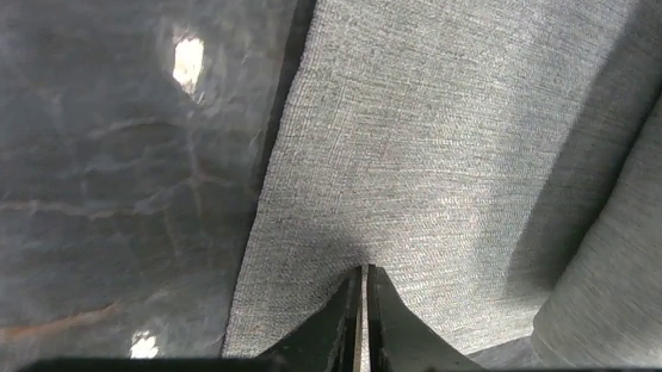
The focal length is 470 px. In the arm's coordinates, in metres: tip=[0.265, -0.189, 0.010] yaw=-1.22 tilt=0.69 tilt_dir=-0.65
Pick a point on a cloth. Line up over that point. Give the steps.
Cloth: pixel (649, 293)
Going straight down, the gripper lands at: (358, 275)
Gap right in the image ≈ 0.100 m
Gap up in the image ≈ -0.023 m
Image right, in the arm's axes = (cos(yaw), sin(yaw)) = (cos(-1.22), sin(-1.22)) = (0.344, -0.939)
Image up, in the arm's axes = (-sin(yaw), cos(yaw)) = (0.939, 0.344)
Move = gap right × image right + gap up × image up = 0.100 × (0.344, -0.939) + (-0.023) × (0.939, 0.344) = (0.013, -0.102) m
Goal = tip + move = (0.265, -0.189) + (0.013, -0.102) = (0.278, -0.291) m
Distance to move = √(0.013² + (-0.102)²) = 0.103 m
Lined up before the move (within 0.02 m)? 0.103 ≥ 0.02, so no
